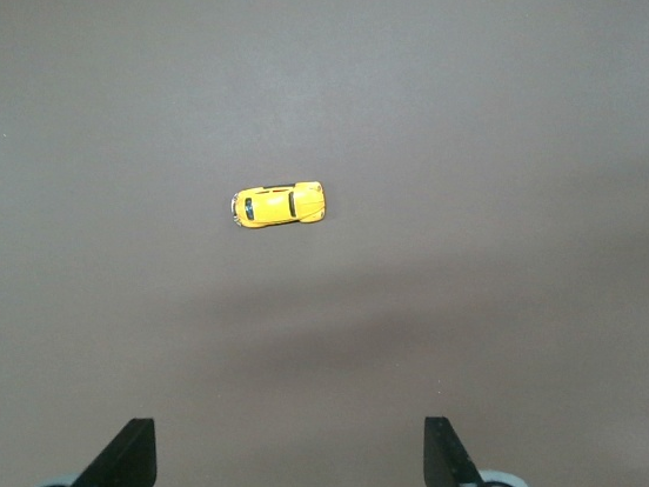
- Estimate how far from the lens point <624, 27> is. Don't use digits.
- Fifty-four centimetres
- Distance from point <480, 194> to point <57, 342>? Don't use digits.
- Fifty-seven centimetres
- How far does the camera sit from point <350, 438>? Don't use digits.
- Sixty-one centimetres
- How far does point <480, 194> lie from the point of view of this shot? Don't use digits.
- Fifty-six centimetres
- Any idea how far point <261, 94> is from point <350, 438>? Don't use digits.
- Forty-five centimetres
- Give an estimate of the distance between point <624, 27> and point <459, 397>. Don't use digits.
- Forty-nine centimetres
